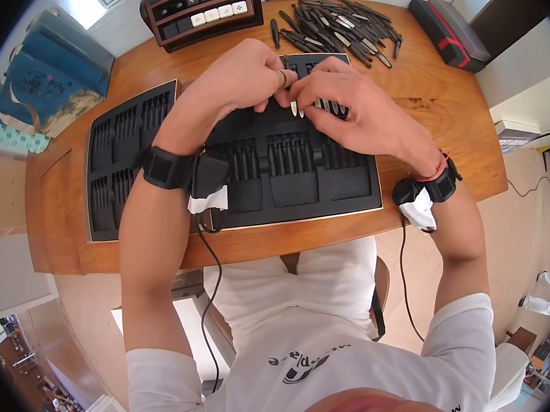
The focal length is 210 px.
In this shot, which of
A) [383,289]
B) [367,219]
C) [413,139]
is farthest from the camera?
[383,289]

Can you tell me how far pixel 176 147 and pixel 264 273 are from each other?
1.240 ft

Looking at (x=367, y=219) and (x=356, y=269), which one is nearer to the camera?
(x=367, y=219)

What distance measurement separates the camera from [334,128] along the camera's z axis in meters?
0.200

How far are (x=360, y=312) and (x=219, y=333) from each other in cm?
40.0

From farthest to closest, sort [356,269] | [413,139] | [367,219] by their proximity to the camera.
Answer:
[356,269], [367,219], [413,139]

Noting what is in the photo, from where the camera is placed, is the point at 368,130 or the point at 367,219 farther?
the point at 367,219

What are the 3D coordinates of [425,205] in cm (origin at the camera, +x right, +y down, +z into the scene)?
(18.6, -0.1, 21.3)

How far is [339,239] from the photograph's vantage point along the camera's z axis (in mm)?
276

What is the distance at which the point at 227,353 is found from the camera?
50.1cm

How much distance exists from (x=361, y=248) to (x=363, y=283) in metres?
0.087

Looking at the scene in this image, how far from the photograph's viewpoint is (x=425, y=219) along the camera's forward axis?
8.79 inches

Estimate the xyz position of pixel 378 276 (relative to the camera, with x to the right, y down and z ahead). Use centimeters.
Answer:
(28.8, 19.8, 51.4)

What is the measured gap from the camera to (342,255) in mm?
465

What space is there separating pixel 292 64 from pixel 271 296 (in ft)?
1.475

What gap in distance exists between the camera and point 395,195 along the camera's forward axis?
0.226 metres

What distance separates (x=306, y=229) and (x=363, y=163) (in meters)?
0.118

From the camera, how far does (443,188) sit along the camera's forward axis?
0.631 feet

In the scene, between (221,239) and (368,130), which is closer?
(368,130)

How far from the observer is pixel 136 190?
0.185 meters

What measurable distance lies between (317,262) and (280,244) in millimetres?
226

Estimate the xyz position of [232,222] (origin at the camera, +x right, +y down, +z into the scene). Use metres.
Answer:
(-0.053, 0.020, 0.258)

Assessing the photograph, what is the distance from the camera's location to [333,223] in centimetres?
27.4
